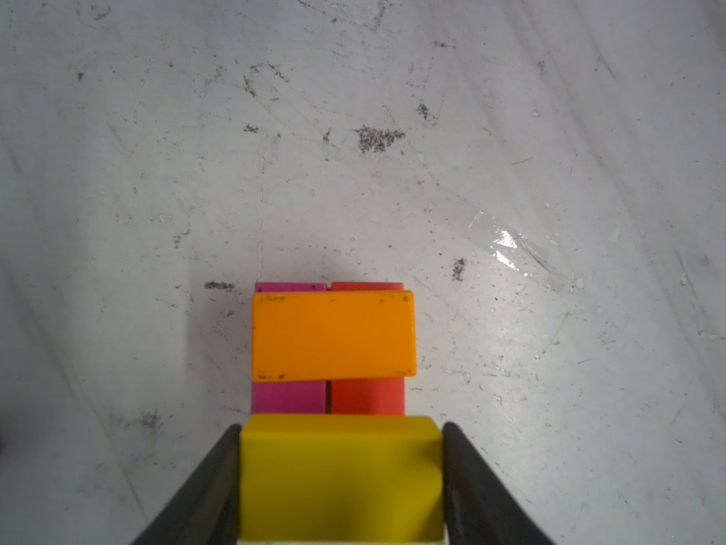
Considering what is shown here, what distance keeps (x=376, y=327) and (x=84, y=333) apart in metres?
0.154

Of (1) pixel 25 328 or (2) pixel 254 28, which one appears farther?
(2) pixel 254 28

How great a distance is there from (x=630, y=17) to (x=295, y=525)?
0.312 m

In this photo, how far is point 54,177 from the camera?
15.3 cm

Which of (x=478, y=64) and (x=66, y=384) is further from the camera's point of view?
(x=478, y=64)

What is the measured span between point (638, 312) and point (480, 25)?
0.186m

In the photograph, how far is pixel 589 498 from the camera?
176 millimetres

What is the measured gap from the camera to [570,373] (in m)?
0.181

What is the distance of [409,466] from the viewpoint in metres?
0.085

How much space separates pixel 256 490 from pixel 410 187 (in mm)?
150

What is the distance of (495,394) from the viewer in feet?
0.571

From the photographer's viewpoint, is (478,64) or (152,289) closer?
(152,289)

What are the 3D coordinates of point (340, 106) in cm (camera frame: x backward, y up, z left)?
(-17.7, 9.0, 1.3)

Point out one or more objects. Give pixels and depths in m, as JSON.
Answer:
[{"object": "yellow block", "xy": [340, 476], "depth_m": 0.084}]

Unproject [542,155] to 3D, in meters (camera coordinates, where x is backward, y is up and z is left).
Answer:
(-0.190, 0.066, -0.106)

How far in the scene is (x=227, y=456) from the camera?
0.259 ft

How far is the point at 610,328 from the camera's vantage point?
186mm

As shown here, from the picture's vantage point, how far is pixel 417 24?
0.187 m
